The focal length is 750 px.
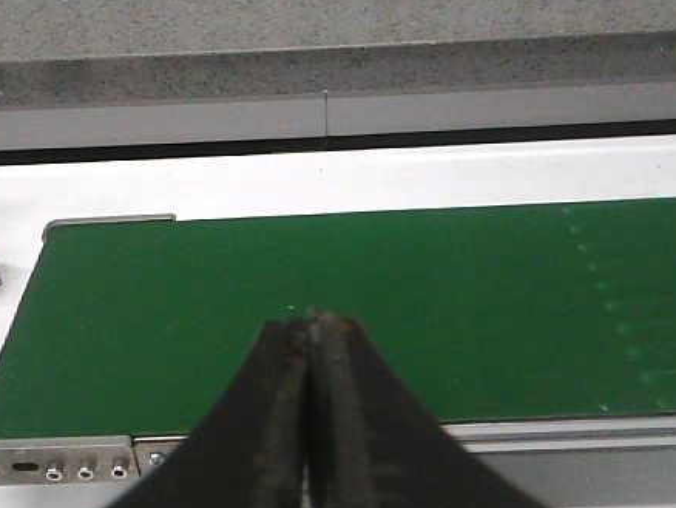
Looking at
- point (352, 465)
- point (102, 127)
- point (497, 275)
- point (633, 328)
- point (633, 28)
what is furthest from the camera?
point (102, 127)

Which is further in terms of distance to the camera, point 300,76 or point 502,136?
point 502,136

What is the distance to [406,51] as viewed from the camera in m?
0.560

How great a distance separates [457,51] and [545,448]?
0.317 meters

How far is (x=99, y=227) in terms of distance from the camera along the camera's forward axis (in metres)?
0.444

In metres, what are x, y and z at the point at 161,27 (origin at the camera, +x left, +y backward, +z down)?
(0.140, -0.586, -0.180)

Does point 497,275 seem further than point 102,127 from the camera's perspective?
No

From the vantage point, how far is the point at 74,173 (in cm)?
60.4

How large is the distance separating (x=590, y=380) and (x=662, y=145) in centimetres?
32.7

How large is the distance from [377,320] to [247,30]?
29.6 cm

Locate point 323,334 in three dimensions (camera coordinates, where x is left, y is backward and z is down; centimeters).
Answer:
(0.2, -10.7, 1.1)

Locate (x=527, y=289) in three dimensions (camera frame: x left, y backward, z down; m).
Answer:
(-0.098, -0.400, 0.018)

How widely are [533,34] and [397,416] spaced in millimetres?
524

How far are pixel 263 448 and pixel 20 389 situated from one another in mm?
316

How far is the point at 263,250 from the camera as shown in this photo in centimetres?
42.8

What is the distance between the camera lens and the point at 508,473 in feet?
1.306

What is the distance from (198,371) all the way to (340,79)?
0.292 metres

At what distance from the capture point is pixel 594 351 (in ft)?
1.211

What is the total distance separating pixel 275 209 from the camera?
0.564 m

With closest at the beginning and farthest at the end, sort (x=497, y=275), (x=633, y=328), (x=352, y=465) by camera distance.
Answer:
(x=352, y=465) < (x=633, y=328) < (x=497, y=275)

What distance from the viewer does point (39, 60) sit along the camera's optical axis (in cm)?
55.1

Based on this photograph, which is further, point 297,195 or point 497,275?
point 297,195

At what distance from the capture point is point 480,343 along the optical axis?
0.374 metres
